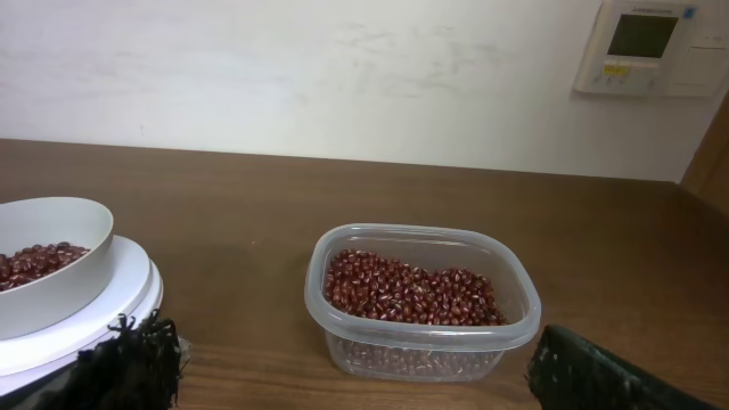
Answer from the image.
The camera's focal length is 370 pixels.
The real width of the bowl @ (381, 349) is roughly 16cm.
